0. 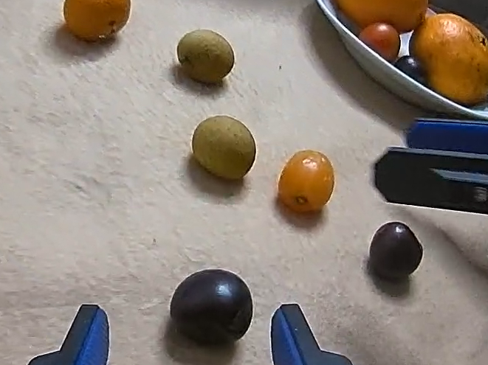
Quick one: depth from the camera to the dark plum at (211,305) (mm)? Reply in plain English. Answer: The depth is 129 millimeters.
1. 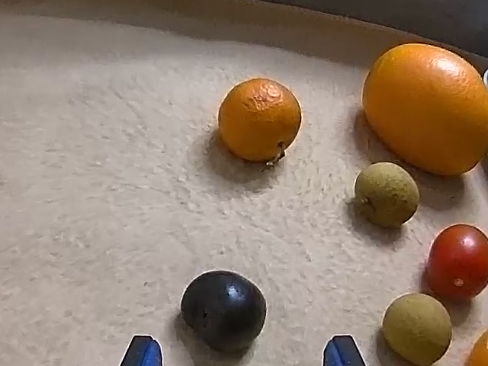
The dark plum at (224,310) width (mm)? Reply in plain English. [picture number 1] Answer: Something like 28 millimeters.
